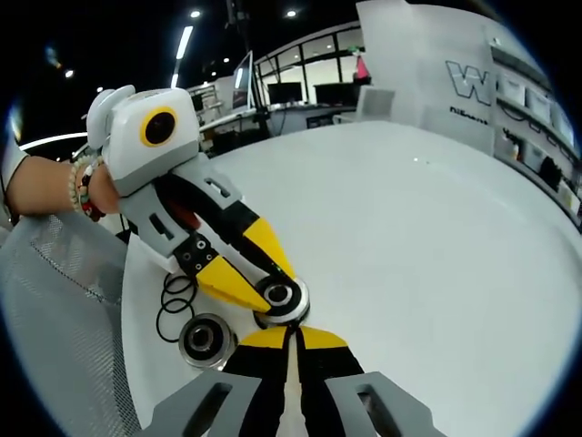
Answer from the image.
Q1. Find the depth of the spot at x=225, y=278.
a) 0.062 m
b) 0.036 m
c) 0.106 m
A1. c) 0.106 m

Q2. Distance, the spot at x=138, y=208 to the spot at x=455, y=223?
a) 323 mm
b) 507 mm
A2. a) 323 mm

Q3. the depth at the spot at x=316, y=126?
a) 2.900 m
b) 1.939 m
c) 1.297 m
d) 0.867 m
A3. b) 1.939 m

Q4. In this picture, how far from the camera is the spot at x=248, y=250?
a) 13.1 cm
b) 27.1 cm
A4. a) 13.1 cm

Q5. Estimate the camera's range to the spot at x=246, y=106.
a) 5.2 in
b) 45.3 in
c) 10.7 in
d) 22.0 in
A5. d) 22.0 in

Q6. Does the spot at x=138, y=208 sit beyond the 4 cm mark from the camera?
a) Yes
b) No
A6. a) Yes

